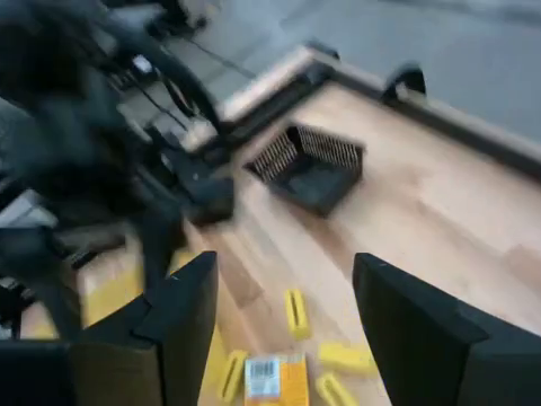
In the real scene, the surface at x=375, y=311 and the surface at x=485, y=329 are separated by one inch, point to point.
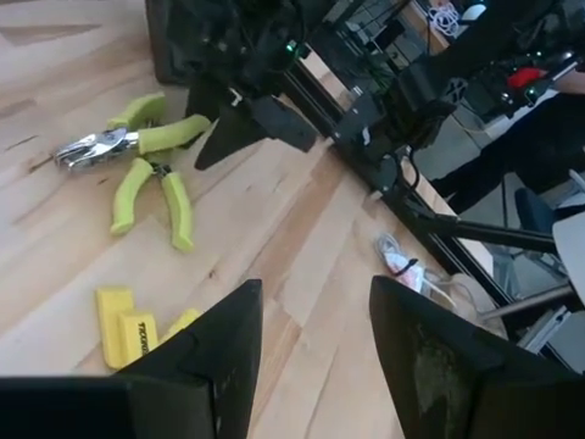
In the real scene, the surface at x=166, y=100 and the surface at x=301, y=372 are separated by twelve inches, point to point.
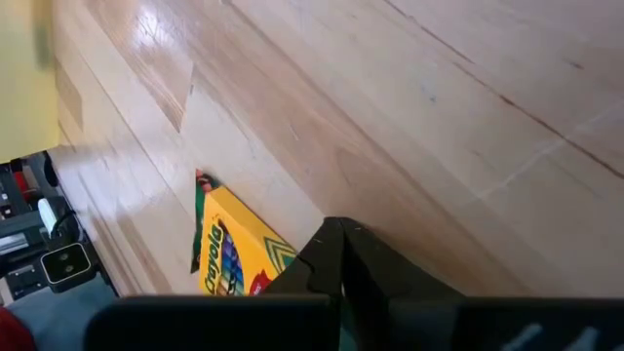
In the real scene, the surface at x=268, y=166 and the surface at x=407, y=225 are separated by two inches, point to point.
